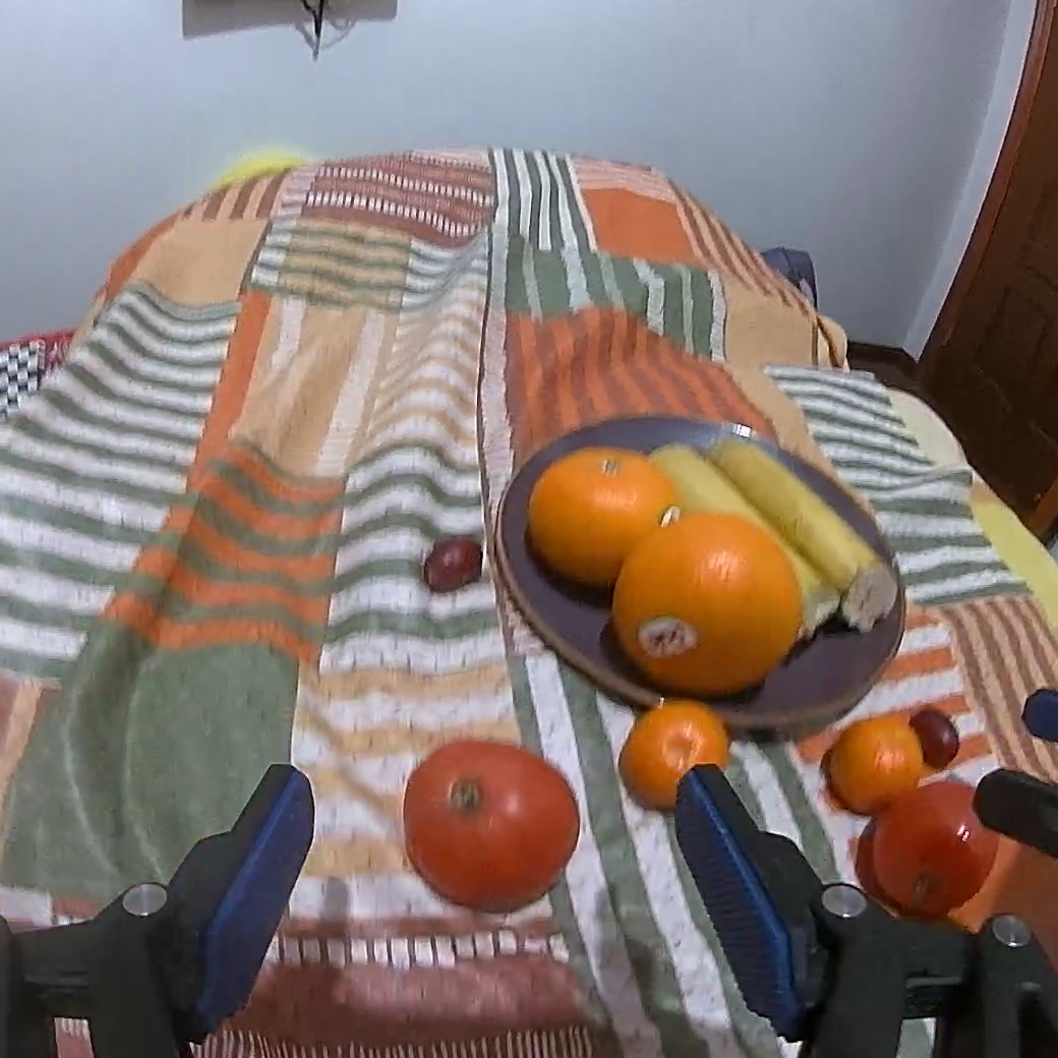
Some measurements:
1. If the image were rotated 90 degrees clockwise, would the dark red small fruit at (939, 739) be above or below the red tomato at (492, 821)?
[A] below [B] above
[A] below
2. With x increasing rightward in the image, would sorting the list [the dark red small fruit at (939, 739), the red tomato at (492, 821)] by descending x leave it unchanged?
[A] yes [B] no
[A] yes
